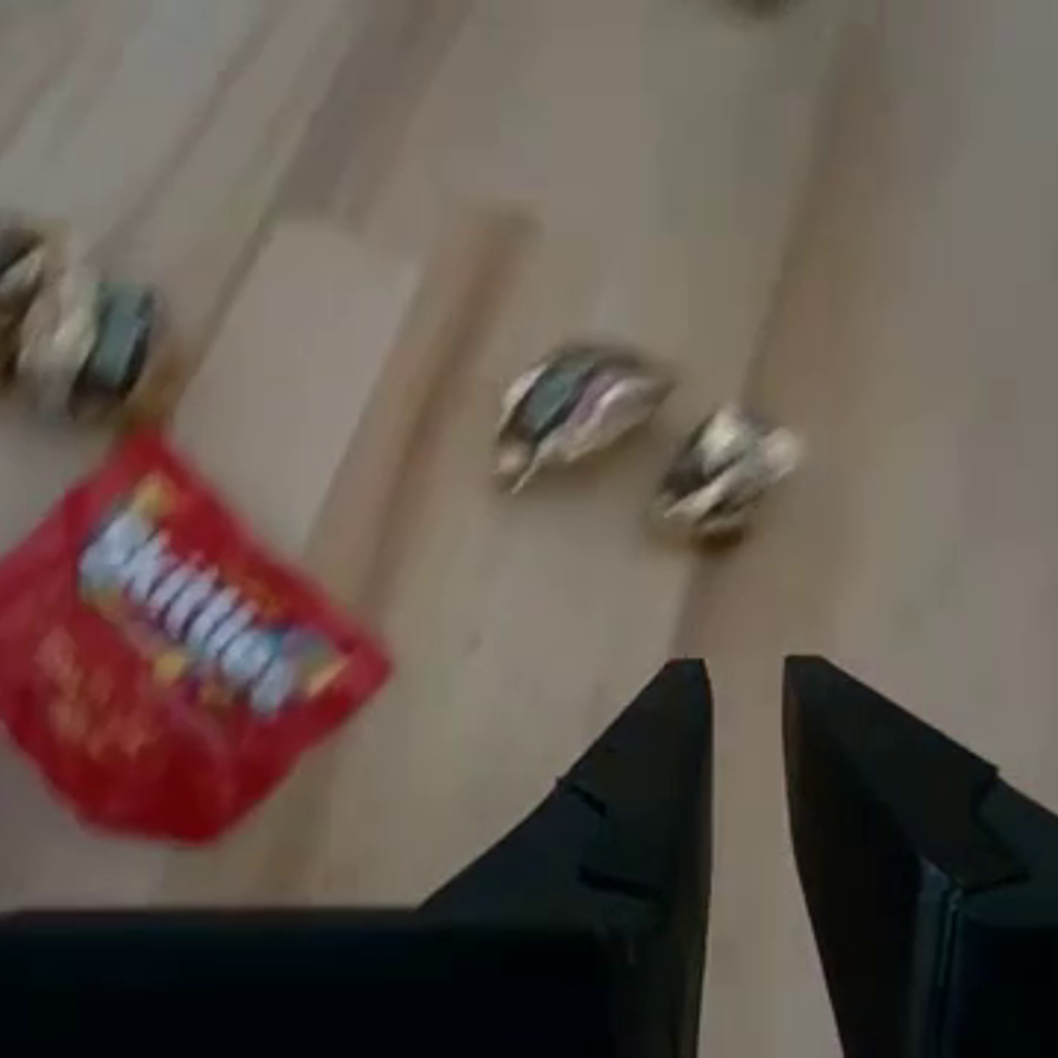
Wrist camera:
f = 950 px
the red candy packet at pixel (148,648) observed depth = 20.9 centimeters
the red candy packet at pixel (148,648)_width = 8.0 centimeters
